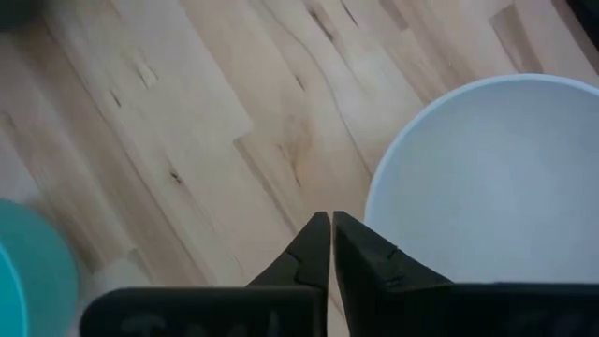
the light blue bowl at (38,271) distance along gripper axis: 6 cm
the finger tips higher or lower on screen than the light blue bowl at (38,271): Higher
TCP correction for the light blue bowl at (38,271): Left by 17 cm / down by 7 cm
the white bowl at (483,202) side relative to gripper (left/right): Right
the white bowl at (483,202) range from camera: 20 cm
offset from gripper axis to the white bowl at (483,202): Right by 11 cm / down by 3 cm
